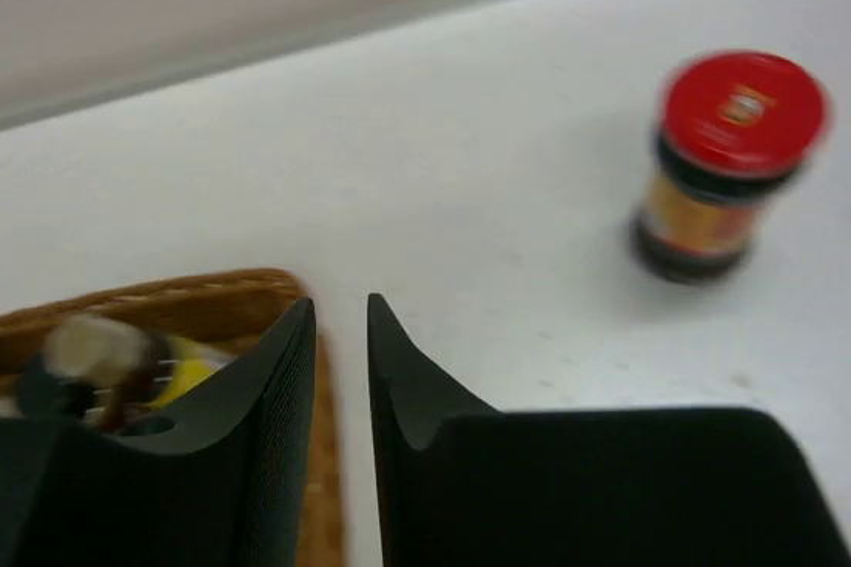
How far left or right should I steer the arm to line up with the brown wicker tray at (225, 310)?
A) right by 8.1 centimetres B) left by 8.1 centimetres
B
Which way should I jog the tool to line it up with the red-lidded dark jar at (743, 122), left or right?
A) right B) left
A
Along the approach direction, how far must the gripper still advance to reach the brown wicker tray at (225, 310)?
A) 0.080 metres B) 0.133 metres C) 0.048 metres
B
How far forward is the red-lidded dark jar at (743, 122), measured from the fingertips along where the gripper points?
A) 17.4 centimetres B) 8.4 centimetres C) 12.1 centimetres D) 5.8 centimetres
C
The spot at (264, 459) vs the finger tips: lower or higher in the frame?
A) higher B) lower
B
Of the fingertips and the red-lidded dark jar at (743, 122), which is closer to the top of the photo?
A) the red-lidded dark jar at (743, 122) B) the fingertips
A
